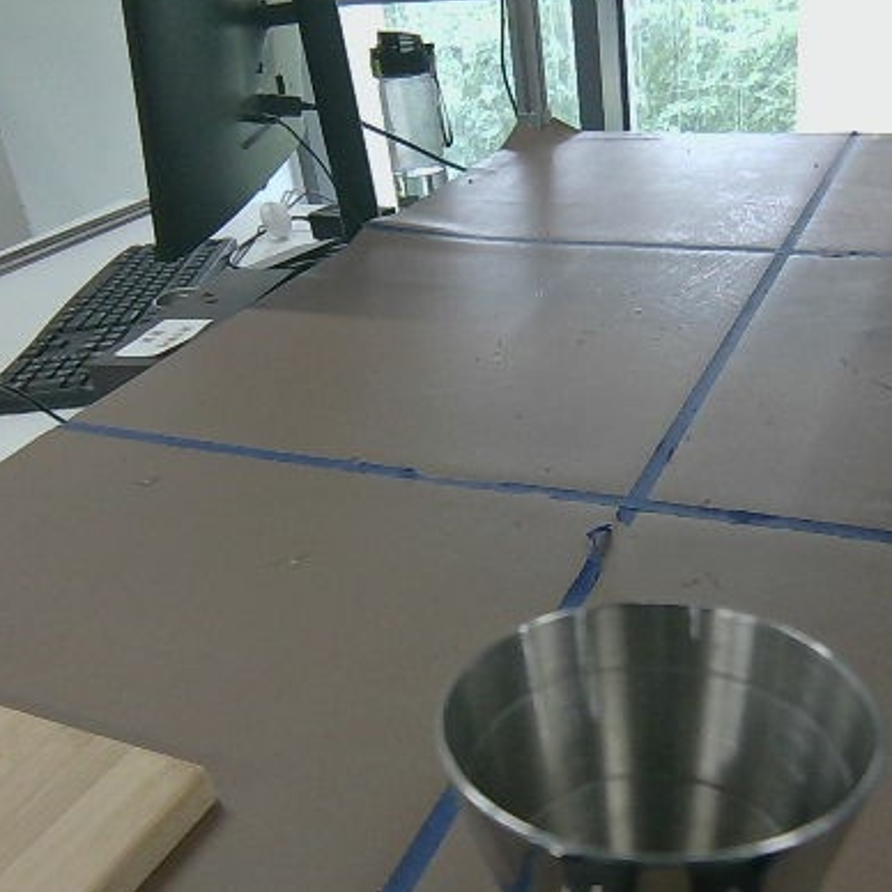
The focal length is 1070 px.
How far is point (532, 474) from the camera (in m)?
0.598
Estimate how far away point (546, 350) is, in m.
0.744
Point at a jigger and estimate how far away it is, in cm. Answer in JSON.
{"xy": [656, 870], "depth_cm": 15.6}
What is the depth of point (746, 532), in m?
0.531
